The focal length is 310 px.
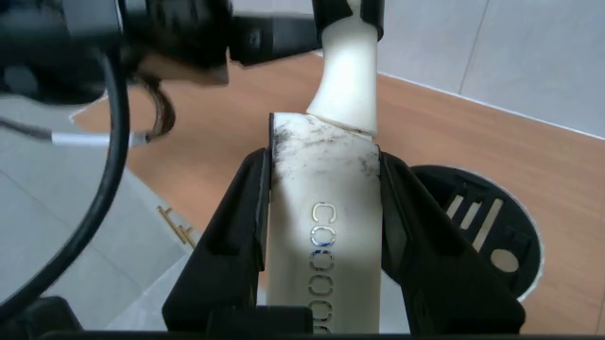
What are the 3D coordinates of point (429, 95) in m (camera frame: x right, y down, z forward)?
(0.315, -0.181, 0.749)

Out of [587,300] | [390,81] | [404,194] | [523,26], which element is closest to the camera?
[404,194]

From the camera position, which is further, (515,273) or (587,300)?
(587,300)

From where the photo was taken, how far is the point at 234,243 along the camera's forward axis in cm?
8.8

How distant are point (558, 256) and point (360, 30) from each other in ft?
1.648

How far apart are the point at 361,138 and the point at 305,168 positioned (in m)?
0.026

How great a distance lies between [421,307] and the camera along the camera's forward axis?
0.252 feet

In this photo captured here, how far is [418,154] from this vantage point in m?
0.616

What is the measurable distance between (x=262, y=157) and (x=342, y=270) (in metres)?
0.054

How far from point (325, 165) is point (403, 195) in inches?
1.29

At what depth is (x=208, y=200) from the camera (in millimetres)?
596

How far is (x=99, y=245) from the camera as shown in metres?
1.023

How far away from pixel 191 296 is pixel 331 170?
0.070m

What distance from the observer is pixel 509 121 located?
653 millimetres

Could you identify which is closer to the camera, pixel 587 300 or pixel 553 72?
pixel 587 300

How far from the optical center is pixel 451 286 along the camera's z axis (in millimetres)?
72

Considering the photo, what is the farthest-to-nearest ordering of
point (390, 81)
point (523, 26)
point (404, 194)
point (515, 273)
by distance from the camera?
point (390, 81) → point (523, 26) → point (515, 273) → point (404, 194)

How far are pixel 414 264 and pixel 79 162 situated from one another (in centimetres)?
104.2

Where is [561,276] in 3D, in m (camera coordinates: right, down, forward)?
(0.363, 0.148, 0.423)

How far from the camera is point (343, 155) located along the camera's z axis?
124 mm

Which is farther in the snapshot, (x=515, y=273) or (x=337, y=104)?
(x=515, y=273)

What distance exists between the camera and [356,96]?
128 mm

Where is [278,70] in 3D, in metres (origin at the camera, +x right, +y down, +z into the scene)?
(-0.066, -0.299, 0.923)
